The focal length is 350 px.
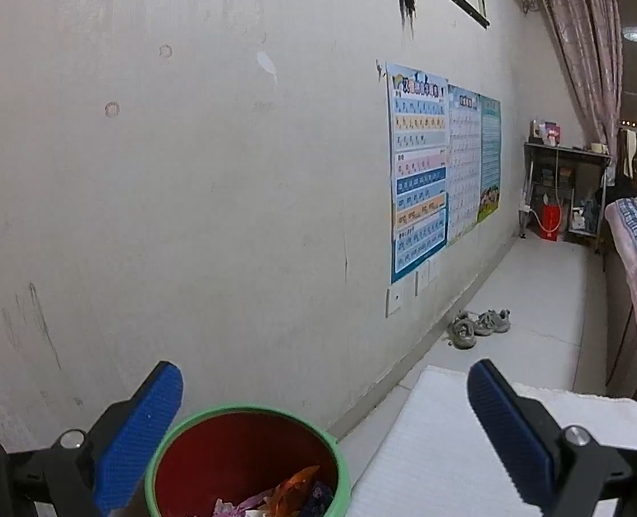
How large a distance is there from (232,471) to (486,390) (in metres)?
0.513

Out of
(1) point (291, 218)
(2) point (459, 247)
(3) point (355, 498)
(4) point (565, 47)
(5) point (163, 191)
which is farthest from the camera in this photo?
(4) point (565, 47)

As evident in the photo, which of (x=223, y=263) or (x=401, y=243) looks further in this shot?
(x=401, y=243)

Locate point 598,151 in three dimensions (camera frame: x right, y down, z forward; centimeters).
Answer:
(199.0, -78.1, 182.8)

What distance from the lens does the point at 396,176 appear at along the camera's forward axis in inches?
34.37

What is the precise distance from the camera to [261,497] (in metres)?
0.470

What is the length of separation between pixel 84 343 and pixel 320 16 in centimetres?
68.5

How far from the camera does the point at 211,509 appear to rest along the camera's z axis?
44.1cm

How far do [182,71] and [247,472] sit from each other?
2.000ft

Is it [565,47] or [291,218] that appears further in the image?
[565,47]

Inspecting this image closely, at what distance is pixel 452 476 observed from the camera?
34.1 cm

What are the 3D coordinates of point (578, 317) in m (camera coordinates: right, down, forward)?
(1.228, 0.276, 1.312)

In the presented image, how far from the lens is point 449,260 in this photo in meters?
1.284

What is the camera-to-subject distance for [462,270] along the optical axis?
1.436 meters

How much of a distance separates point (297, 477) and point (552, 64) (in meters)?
3.159

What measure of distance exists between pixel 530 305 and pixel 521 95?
59.09 inches

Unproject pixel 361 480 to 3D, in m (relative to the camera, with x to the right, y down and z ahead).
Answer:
(0.050, 0.264, 0.356)

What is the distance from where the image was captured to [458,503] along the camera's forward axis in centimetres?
30.2

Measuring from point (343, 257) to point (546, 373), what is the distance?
3.037 ft

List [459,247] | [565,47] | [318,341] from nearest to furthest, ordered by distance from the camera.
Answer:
[318,341]
[459,247]
[565,47]

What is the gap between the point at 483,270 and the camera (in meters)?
1.711

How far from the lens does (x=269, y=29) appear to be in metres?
0.496

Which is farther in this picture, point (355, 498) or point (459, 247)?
point (459, 247)
